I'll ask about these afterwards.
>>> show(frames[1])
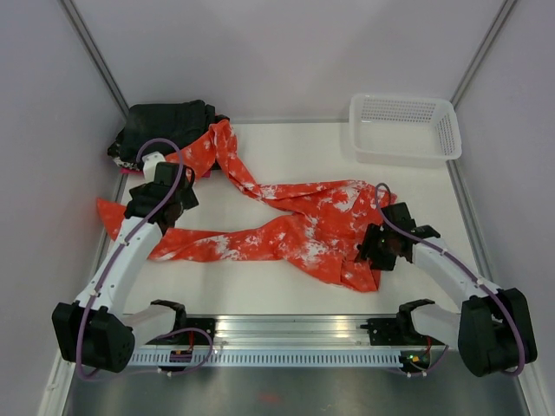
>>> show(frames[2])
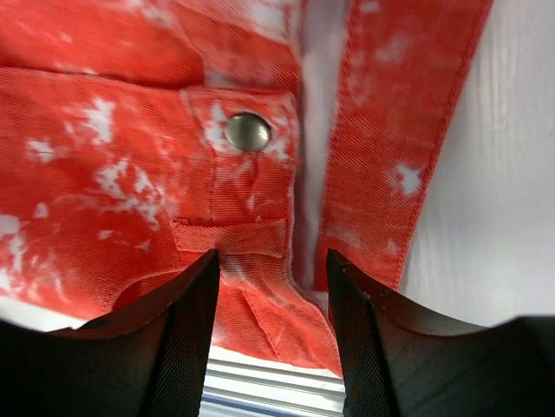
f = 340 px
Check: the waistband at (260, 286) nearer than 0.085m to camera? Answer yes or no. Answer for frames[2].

No

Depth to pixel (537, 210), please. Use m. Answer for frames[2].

0.125m

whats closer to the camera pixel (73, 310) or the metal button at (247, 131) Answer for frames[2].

The metal button at (247, 131)

